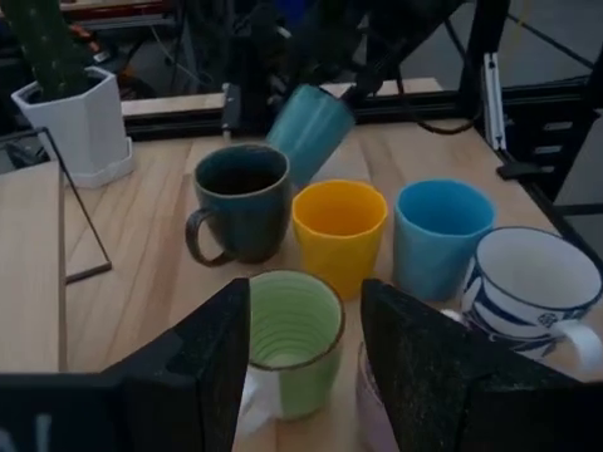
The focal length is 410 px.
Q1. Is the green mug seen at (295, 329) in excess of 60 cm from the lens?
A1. no

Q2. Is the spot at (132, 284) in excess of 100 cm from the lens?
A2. no

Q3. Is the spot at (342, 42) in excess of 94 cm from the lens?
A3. no

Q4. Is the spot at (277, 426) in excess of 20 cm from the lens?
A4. yes

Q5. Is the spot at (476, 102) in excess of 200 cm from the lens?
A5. no

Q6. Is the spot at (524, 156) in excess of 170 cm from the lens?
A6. no

